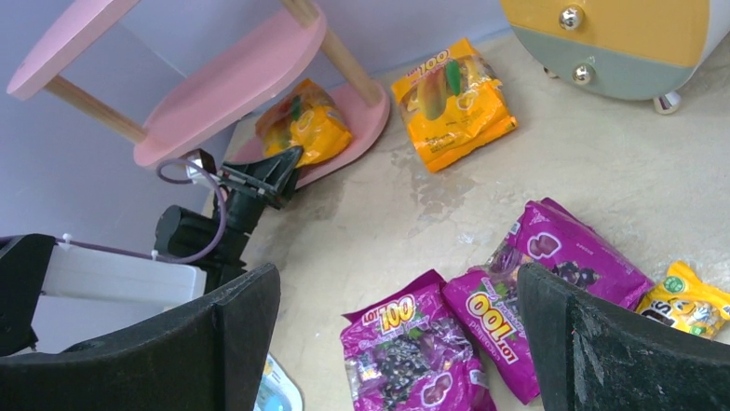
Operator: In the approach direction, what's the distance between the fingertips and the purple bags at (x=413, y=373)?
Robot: About 6.1 centimeters
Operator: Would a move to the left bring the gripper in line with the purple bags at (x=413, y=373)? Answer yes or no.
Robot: No
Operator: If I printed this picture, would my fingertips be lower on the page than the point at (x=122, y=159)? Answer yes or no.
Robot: Yes
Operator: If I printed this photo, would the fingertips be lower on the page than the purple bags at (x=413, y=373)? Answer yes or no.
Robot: No
